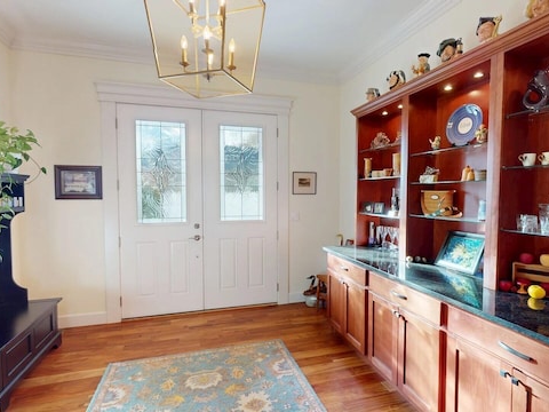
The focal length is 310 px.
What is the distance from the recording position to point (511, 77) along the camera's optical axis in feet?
5.47

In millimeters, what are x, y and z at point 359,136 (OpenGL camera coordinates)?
(867, 702, -3134)

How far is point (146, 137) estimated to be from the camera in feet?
11.3

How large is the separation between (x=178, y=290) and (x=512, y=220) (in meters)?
3.22

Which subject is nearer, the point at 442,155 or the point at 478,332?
the point at 478,332

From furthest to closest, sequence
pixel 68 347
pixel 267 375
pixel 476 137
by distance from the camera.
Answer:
pixel 68 347 > pixel 267 375 > pixel 476 137

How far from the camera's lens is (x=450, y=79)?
80.8 inches

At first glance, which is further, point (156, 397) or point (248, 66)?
point (248, 66)

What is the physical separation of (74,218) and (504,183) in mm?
3727

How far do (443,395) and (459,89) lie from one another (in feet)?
6.65

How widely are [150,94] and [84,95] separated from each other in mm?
644

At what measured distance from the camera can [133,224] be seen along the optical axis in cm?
345

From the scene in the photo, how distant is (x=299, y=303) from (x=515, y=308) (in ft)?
9.01

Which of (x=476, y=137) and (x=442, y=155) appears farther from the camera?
(x=442, y=155)

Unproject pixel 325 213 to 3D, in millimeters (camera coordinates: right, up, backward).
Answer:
(672, -97, -4062)

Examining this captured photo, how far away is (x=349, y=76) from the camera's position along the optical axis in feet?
12.3

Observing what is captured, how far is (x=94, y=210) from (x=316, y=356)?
2.68 metres

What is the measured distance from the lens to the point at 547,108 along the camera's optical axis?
155 cm

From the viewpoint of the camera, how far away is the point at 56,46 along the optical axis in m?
3.11

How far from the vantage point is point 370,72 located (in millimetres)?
3380

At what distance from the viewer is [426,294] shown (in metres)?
1.83

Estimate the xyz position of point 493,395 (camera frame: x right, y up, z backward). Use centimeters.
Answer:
(101, -87, -142)

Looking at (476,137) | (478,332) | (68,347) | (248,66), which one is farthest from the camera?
(248,66)
